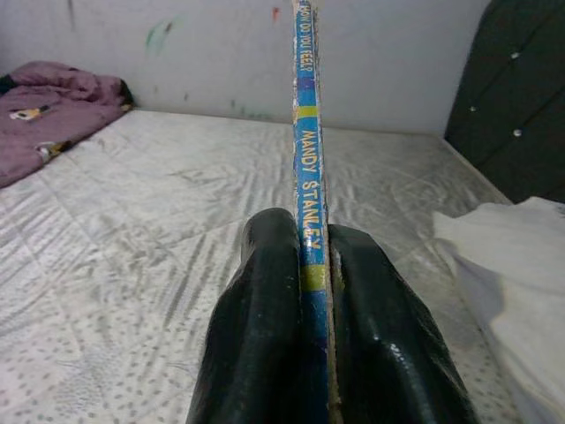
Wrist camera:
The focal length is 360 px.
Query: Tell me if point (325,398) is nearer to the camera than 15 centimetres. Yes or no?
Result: Yes.
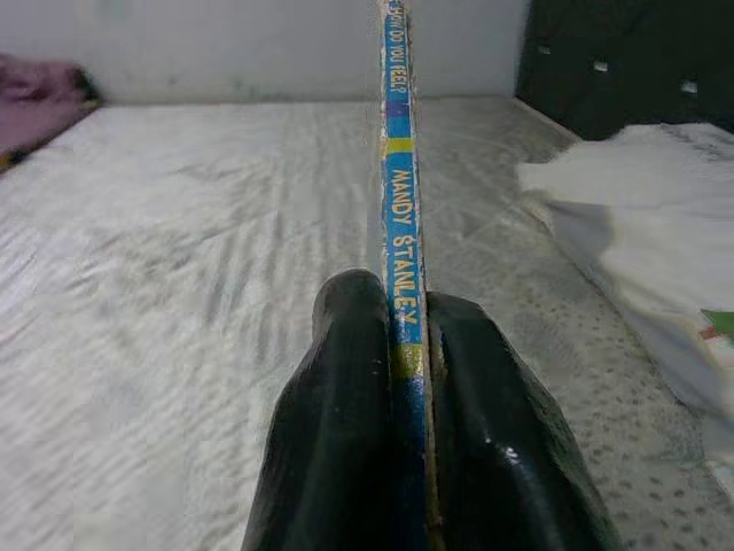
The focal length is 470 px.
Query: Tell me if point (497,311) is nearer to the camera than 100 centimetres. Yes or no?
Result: Yes.
